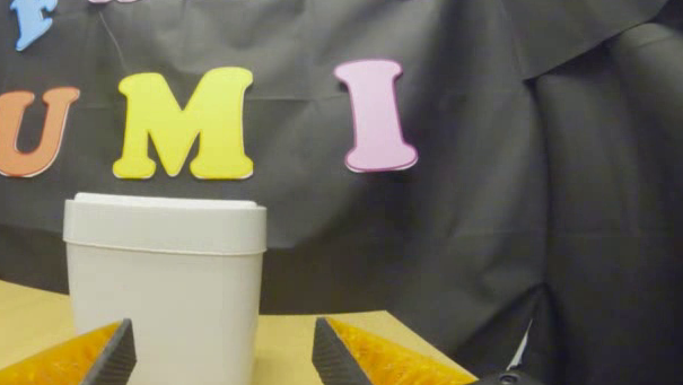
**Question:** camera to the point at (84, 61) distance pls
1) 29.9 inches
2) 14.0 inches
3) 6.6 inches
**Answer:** 1)

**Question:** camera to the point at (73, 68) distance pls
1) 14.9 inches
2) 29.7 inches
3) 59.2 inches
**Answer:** 2)

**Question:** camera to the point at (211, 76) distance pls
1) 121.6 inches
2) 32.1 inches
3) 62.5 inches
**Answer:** 2)

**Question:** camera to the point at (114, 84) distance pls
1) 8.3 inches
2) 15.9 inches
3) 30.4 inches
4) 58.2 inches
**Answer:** 3)

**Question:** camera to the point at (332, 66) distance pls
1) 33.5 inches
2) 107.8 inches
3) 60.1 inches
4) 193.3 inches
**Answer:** 1)

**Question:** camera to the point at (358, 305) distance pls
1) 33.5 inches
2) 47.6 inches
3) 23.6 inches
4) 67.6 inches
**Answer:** 1)

